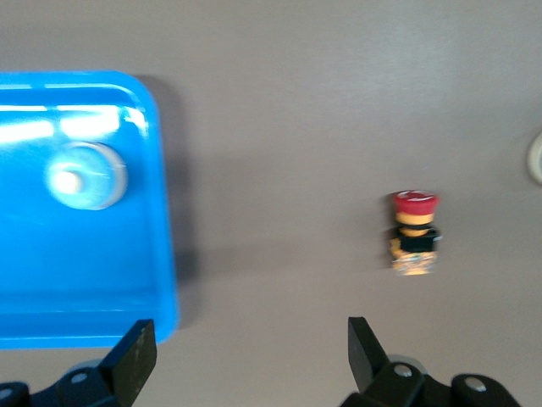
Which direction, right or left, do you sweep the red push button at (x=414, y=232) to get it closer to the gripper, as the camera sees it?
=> left
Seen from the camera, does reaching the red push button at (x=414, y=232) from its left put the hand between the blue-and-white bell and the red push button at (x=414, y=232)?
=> yes
